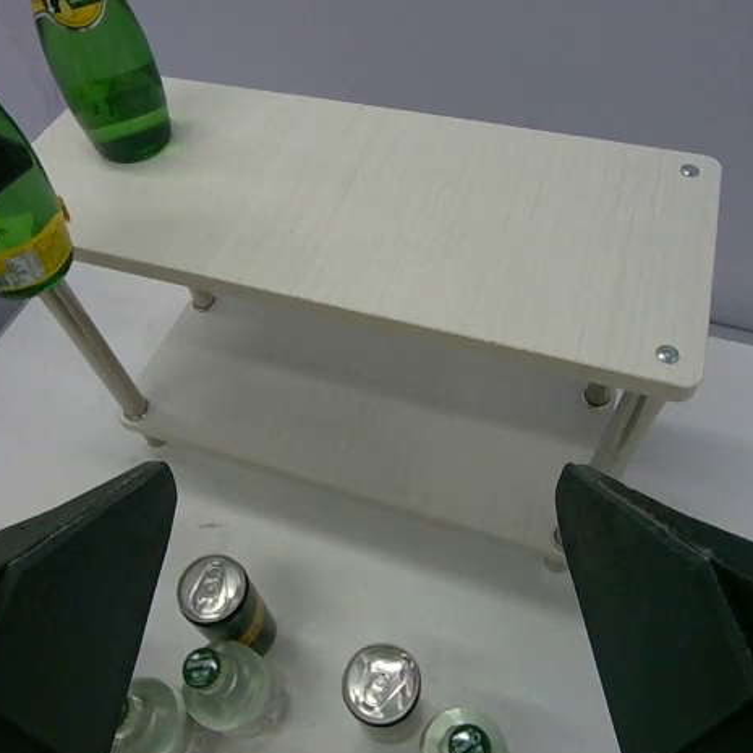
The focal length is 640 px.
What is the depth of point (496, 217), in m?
0.41
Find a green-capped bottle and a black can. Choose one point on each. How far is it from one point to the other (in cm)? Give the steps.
Green-capped bottle: at (93, 39), depth ≈ 38.9 cm
Black can: at (217, 598), depth ≈ 49.1 cm
Difference in the image plane ≈ 38.1 cm
Depth difference = 49.1 - 38.9 = 10.2 cm
Distance = sqrt(difference in the image plane^2 + depth difference^2) = sqrt(38.1^2 + 10.2^2) = 39.4 cm
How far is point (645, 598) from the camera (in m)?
0.10
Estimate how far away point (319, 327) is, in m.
0.73
